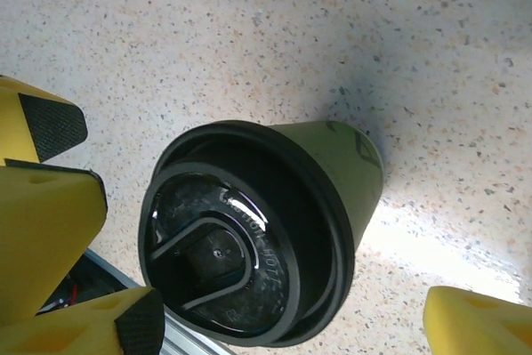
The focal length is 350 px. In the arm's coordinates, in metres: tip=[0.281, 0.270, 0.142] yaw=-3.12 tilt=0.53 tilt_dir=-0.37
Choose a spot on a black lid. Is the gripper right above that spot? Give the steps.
Black lid: at (240, 244)
Where the gripper would land: (318, 271)
Offset right in the image ≈ -0.023 m
Offset up in the image ≈ 0.008 m
Image right, in the arm's axes = (cos(yaw), sin(yaw)) = (cos(-3.12), sin(-3.12)) = (-1.000, -0.022)
Image up, in the arm's axes = (-sin(yaw), cos(yaw)) = (0.022, -1.000)
Move = offset right × image right + offset up × image up = -0.023 × (-1.000, -0.022) + 0.008 × (0.022, -1.000) = (0.023, -0.007) m
Goal = tip + move = (0.281, 0.270) + (0.023, -0.007) = (0.304, 0.263) m
Distance to move = √(0.023² + (-0.007)²) = 0.024 m
Lined up (within 0.02 m)? 0.024 ≥ 0.02, so no
